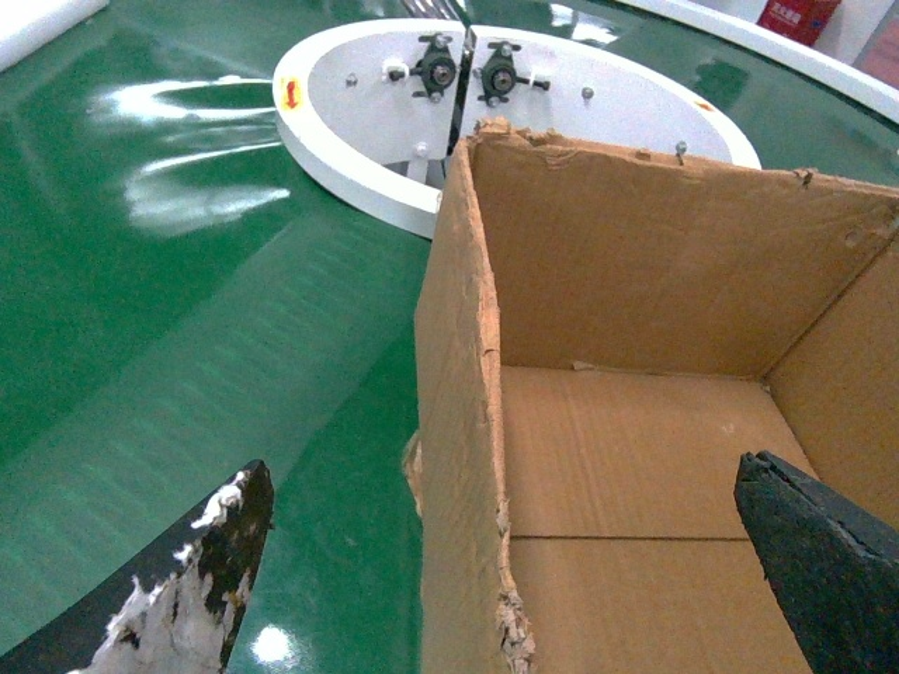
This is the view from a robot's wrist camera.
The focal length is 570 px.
The box located at (638, 319) sits on which side of the fingers, left or right?
=> right
would 10 centimetres of forward travel leave the gripper short of the box located at (638, 319)
True or false?
=> true
